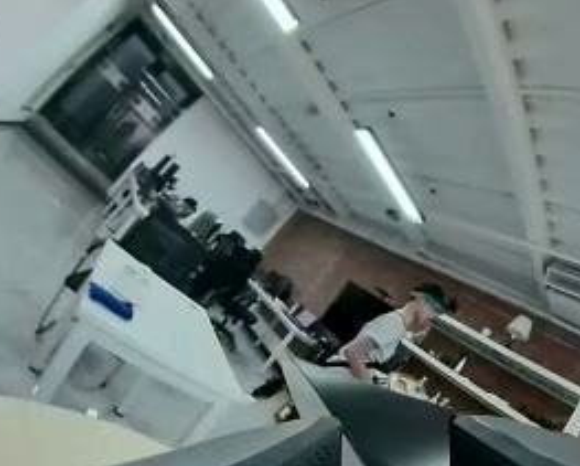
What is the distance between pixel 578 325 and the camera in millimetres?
2251

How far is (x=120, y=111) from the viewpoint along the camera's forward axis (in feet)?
16.164

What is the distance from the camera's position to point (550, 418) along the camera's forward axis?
197.4 cm

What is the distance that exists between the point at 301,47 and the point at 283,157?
6.539 feet

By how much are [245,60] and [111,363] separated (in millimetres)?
3714

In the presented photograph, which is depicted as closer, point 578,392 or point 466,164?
point 578,392

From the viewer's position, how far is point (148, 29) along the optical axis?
4.717m

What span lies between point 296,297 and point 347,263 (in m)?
0.886

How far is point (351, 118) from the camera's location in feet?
10.972

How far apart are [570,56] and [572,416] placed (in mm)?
2306

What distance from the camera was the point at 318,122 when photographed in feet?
13.132

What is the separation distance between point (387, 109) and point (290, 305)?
3.147 metres

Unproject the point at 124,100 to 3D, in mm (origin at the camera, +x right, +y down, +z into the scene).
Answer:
(-2528, -1950, 4897)

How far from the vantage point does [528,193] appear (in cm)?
189.1

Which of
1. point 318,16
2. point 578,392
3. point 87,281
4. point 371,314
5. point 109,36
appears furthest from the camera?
point 109,36

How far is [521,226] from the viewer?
245.7 centimetres

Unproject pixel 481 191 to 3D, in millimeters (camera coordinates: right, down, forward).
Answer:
(1651, -398, 2571)

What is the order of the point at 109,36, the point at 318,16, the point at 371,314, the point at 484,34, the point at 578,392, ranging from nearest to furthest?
1. the point at 484,34
2. the point at 578,392
3. the point at 318,16
4. the point at 371,314
5. the point at 109,36

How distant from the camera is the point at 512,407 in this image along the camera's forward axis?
2.252m

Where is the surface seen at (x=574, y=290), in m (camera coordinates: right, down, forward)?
(2.249, 0.450, 1.998)

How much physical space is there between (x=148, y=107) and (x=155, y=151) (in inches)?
28.10

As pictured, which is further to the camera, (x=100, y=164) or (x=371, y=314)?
(x=100, y=164)
